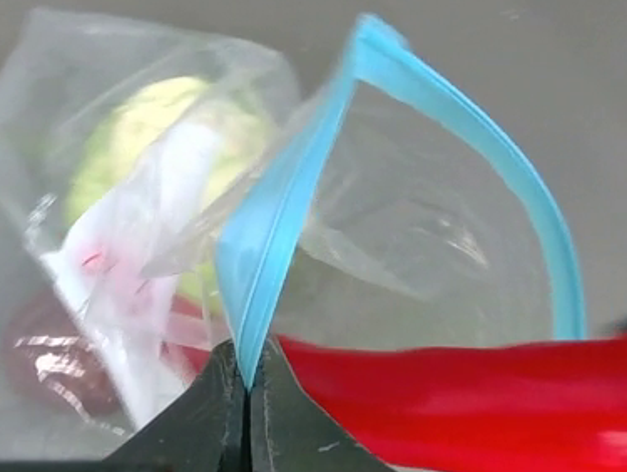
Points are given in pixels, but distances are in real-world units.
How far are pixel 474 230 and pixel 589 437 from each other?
22.6 centimetres

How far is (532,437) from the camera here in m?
0.134

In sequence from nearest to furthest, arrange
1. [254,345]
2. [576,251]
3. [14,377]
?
[254,345] → [14,377] → [576,251]

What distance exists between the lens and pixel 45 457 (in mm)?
289

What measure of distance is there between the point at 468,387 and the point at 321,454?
0.211 ft

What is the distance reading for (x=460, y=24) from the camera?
0.369 m

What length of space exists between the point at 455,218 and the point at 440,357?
0.697 feet

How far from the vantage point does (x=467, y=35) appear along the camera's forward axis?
1.212 ft

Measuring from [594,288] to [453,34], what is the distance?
0.157 meters

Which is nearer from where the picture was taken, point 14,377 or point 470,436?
point 470,436

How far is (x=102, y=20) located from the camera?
12.69 inches

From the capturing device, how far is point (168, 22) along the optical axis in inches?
13.01

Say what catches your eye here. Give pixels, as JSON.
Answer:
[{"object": "teal zip strip", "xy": [278, 208]}]

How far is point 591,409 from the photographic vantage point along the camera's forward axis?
0.133 m

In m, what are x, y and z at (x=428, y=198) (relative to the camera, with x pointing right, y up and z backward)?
(0.059, 0.019, -0.351)

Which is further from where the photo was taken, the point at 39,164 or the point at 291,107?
the point at 291,107

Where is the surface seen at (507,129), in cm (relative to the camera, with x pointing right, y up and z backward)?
(10.4, 5.7, -36.8)

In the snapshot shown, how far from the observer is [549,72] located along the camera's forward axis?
1.242 feet
